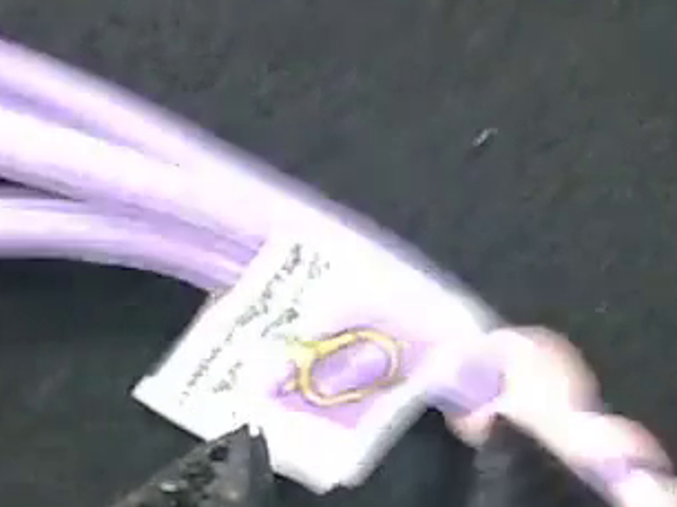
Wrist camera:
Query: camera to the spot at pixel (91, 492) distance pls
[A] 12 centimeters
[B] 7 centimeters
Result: [A]
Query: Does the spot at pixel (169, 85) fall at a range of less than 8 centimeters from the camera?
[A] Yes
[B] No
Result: [B]
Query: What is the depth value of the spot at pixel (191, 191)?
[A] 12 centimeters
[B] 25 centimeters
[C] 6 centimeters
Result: [A]
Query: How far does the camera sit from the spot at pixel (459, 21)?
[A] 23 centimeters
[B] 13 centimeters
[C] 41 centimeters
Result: [B]
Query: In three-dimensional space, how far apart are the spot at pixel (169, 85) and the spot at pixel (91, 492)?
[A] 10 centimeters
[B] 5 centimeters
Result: [B]
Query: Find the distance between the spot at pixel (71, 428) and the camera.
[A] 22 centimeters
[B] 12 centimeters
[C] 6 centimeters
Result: [B]
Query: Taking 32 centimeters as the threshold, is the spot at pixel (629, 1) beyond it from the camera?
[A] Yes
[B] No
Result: [B]
